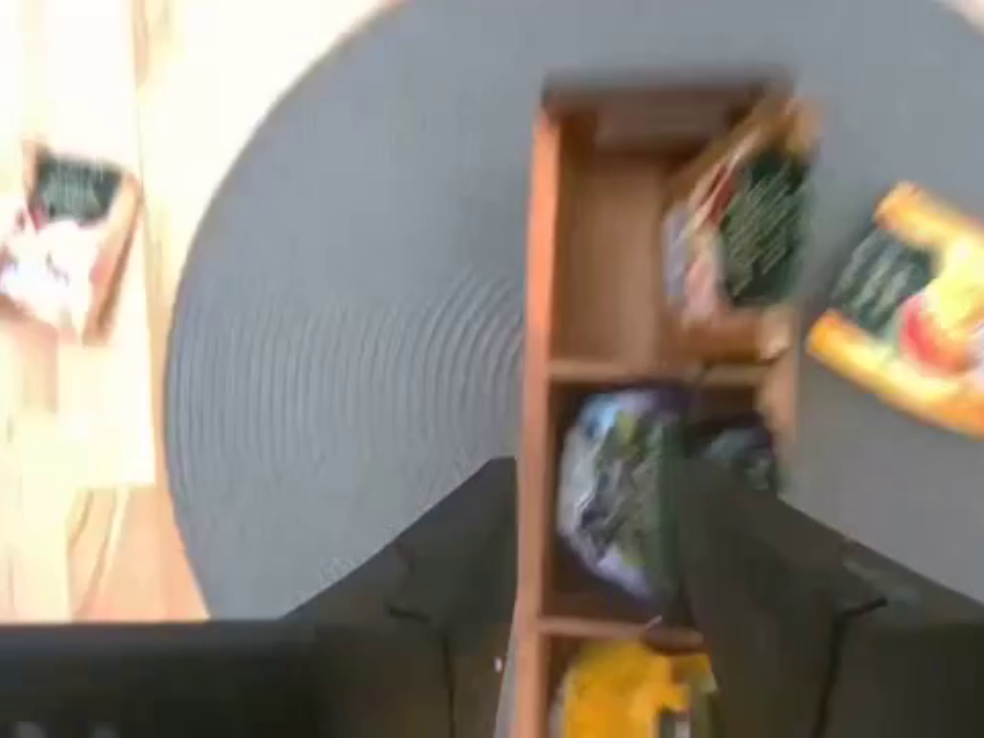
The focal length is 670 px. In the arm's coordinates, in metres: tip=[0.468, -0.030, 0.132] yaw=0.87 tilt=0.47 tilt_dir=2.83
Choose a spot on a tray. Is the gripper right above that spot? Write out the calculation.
Tray: at (536, 411)
Spot straight below the gripper: (633, 460)
Offset right in the picture ≈ -0.029 m
Offset up in the picture ≈ 0.015 m
Picture right, in the arm's axes = (cos(yaw), sin(yaw)) = (cos(0.87), sin(0.87)) = (0.645, 0.764)
Picture up, in the arm's axes = (-sin(yaw), cos(yaw)) = (-0.764, 0.645)
Move = offset right × picture right + offset up × picture up = -0.029 × (0.645, 0.764) + 0.015 × (-0.764, 0.645) = (-0.030, -0.012) m
New position = tip + move = (0.468, -0.030) + (-0.030, -0.012) = (0.438, -0.042) m
Distance to move = √((-0.030)² + (-0.012)²) = 0.032 m
Lined up (within 0.02 m)? 0.032 ≥ 0.02, so no
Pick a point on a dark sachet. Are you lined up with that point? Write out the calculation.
Dark sachet: at (624, 493)
Spot straight below the gripper: (633, 460)
Offset right in the picture ≈ -0.002 m
Offset up in the picture ≈ -0.010 m
Picture right, in the arm's axes = (cos(yaw), sin(yaw)) = (cos(0.87), sin(0.87)) = (0.645, 0.764)
Picture up, in the arm's axes = (-sin(yaw), cos(yaw)) = (-0.764, 0.645)
Move = offset right × picture right + offset up × picture up = -0.002 × (0.645, 0.764) + (-0.010) × (-0.764, 0.645) = (0.006, -0.008) m
New position = tip + move = (0.468, -0.030) + (0.006, -0.008) = (0.474, -0.038) m
Distance to move = √(0.006² + (-0.008)²) = 0.010 m
Lined up (within 0.02 m)? 0.010 < 0.02, so yes
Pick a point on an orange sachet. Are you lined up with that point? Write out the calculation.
Orange sachet: at (954, 308)
Spot straight below the gripper: (633, 460)
Offset right in the picture ≈ 0.105 m
Offset up in the picture ≈ 0.049 m
Picture right, in the arm's axes = (cos(yaw), sin(yaw)) = (cos(0.87), sin(0.87)) = (0.645, 0.764)
Picture up, in the arm's axes = (-sin(yaw), cos(yaw)) = (-0.764, 0.645)
Move = offset right × picture right + offset up × picture up = 0.105 × (0.645, 0.764) + 0.049 × (-0.764, 0.645) = (0.030, 0.112) m
New position = tip + move = (0.468, -0.030) + (0.030, 0.112) = (0.498, 0.082) m
Distance to move = √(0.030² + 0.112²) = 0.116 m
Lined up (within 0.02 m)? 0.116 ≥ 0.02, so no
